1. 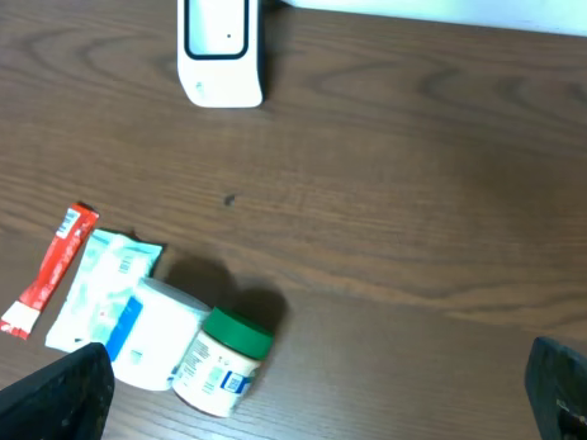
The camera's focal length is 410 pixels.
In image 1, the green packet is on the left.
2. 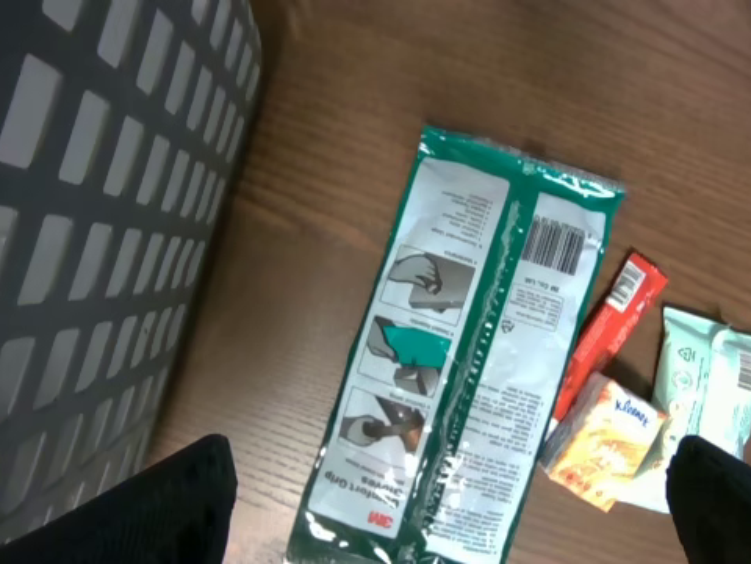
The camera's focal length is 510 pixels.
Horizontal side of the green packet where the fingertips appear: left
